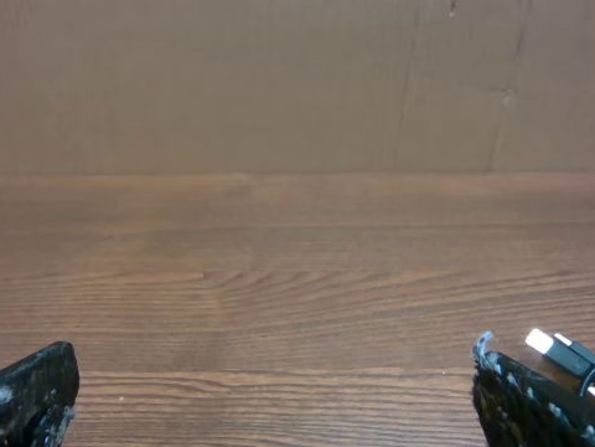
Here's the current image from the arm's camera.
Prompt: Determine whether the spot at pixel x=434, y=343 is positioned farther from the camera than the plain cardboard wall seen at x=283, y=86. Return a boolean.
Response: False

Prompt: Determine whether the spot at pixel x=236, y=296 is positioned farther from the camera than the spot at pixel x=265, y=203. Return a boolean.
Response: False

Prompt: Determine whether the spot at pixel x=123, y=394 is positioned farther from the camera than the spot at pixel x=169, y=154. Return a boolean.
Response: False

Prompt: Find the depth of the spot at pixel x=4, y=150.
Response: The depth is 23 inches.

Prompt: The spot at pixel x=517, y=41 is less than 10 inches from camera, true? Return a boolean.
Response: False

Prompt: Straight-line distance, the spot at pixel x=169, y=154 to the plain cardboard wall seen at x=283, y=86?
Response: It's about 8 inches.

